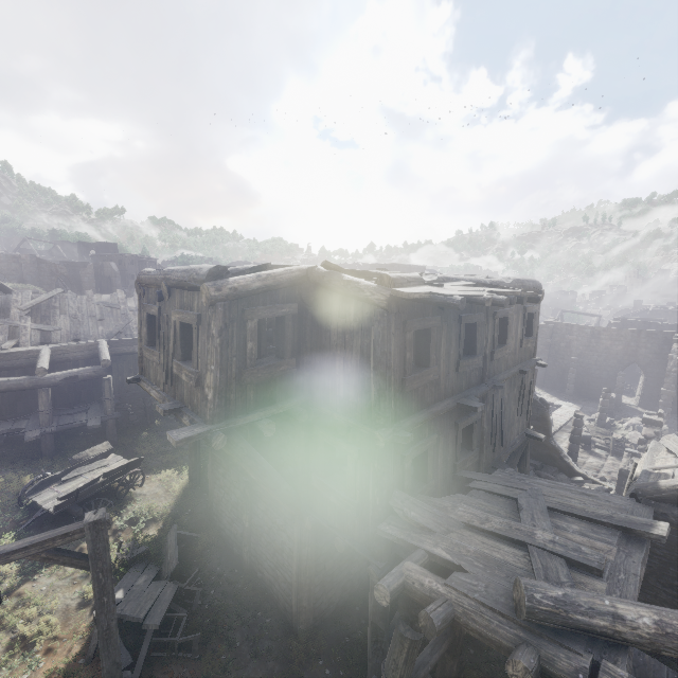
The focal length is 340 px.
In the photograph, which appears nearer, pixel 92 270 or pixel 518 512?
pixel 518 512

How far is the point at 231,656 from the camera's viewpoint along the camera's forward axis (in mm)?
8078

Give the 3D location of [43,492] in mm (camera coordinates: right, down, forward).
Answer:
(-9941, 5158, 11422)

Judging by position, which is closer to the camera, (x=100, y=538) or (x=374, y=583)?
(x=100, y=538)

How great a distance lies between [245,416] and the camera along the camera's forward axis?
6.77 m

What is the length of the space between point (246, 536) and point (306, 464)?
4062mm

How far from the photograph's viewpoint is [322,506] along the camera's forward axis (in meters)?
7.97

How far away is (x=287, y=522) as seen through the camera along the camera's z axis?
343 inches

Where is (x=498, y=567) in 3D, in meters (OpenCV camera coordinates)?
(2.40, 3.44, 5.11)

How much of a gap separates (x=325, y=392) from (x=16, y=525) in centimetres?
1122

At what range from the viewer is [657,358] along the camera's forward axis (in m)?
29.0

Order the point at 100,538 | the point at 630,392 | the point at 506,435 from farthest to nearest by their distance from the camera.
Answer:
the point at 630,392
the point at 506,435
the point at 100,538

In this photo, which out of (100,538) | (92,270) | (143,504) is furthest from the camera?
(92,270)

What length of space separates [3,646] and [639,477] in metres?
14.9

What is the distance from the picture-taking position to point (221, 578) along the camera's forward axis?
10.1 m

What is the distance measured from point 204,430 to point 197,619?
611 centimetres

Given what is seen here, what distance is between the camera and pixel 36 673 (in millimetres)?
7301

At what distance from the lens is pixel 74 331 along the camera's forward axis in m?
17.9

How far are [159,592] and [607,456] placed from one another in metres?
24.9

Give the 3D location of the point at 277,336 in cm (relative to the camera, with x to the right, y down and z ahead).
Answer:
(-140, -6, 764)

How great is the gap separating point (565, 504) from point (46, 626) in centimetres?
1210

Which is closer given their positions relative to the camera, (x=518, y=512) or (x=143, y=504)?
(x=518, y=512)

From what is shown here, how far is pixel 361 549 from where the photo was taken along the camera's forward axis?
23.6 ft
